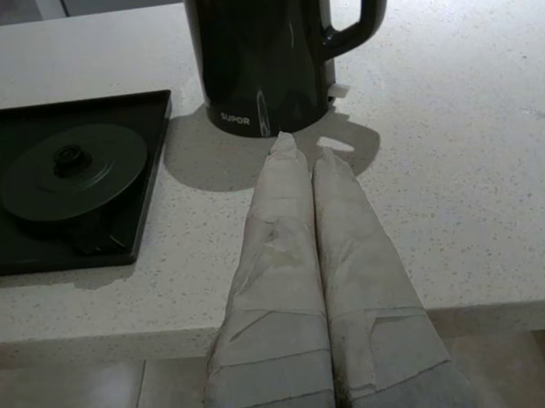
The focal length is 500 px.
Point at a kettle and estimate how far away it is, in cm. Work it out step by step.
Location: (272, 22)
Opposite edges: (190, 29), (378, 29)
Span in the image = 378 - 190 = 188 px
Physical span: about 16.6 cm
Distance = focal length * physical span / span in the image = 500 * 16.6 / 188 = 44.1 cm
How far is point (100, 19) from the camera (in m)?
0.762
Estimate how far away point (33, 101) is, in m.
0.601
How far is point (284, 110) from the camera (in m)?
0.476
